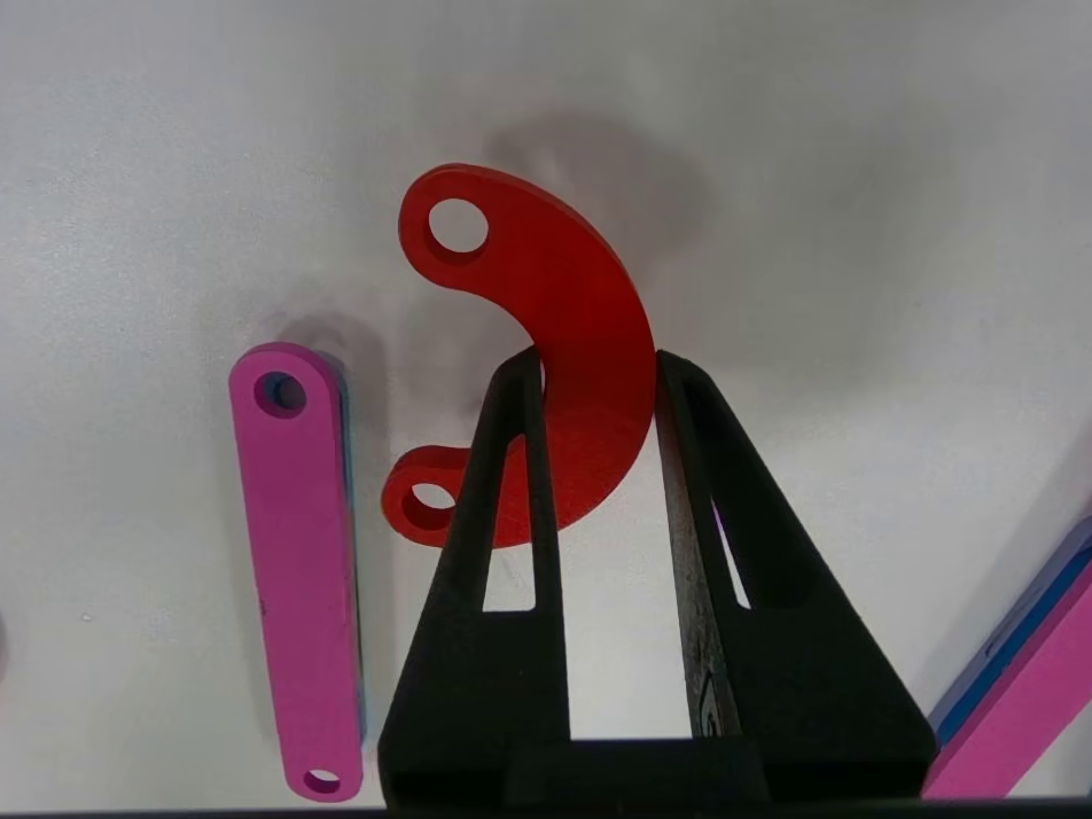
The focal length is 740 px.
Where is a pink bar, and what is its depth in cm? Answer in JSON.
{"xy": [297, 563], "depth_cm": 15.7}
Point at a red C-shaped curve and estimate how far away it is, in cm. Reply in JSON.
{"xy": [556, 333], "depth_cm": 12.1}
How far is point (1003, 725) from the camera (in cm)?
17.2
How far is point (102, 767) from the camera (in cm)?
20.7
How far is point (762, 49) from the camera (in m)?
0.12
